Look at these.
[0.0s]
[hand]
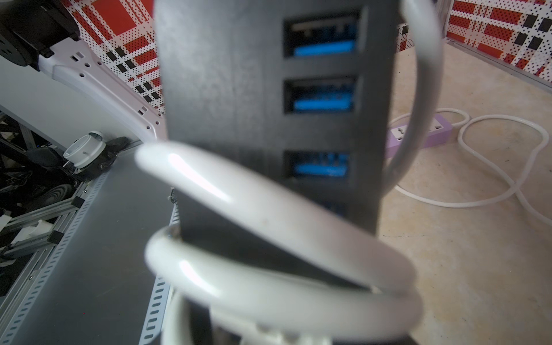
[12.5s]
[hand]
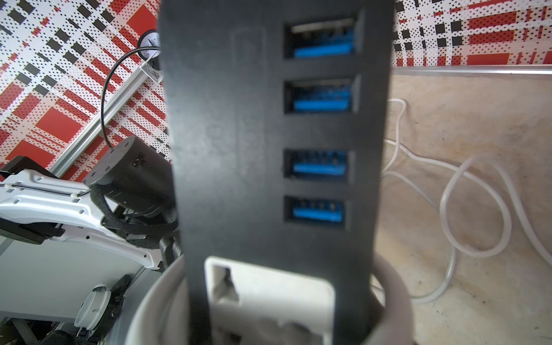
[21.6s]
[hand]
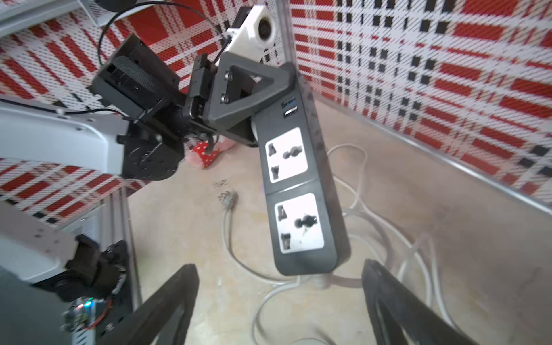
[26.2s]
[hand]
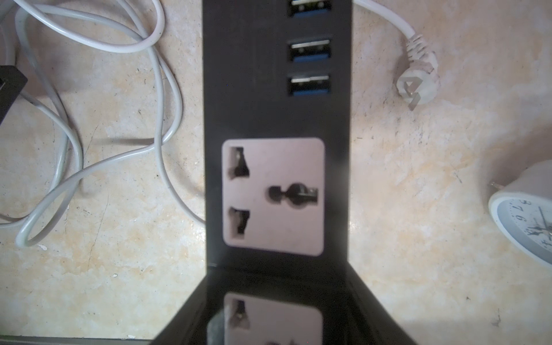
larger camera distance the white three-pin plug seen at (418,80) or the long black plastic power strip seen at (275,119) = The white three-pin plug
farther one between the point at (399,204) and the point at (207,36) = The point at (399,204)
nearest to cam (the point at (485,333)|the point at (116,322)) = The point at (485,333)
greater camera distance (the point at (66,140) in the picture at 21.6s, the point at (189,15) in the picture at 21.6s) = The point at (189,15) in the picture at 21.6s
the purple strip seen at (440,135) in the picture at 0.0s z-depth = 37 cm
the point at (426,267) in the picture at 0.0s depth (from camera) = 28 cm
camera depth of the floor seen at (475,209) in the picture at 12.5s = 29 cm
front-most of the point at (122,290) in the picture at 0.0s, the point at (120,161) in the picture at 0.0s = The point at (122,290) in the picture at 0.0s
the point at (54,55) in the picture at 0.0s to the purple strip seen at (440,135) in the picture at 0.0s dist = 65 cm
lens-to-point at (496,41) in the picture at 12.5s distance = 39 cm
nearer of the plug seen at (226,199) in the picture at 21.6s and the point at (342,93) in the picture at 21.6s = The plug seen at (226,199) in the picture at 21.6s
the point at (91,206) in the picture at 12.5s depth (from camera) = 26 cm
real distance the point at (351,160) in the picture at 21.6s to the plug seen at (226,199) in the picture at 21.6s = 35 cm
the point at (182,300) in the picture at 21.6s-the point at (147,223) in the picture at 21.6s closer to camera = The point at (182,300) in the picture at 21.6s
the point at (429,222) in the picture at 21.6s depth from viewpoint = 39 cm
